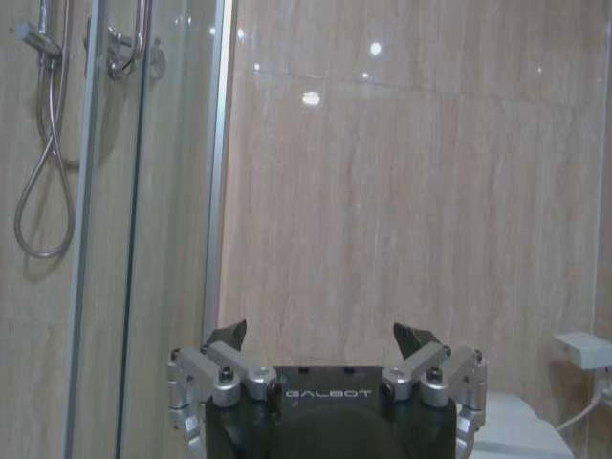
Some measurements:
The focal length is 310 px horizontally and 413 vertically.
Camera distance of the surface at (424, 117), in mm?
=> From the lens, the surface at (424, 117) is about 882 mm away.
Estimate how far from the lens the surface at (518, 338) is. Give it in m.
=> The surface at (518, 338) sits 0.852 m from the camera.
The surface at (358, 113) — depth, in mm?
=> The camera sees the surface at (358, 113) at a depth of 886 mm.
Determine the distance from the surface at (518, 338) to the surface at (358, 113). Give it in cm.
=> The direct distance between the surface at (518, 338) and the surface at (358, 113) works out to 65.3 cm.
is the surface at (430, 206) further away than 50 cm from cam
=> Yes
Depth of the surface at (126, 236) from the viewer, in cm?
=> Along the camera's viewing axis, the surface at (126, 236) is 46.1 cm out.
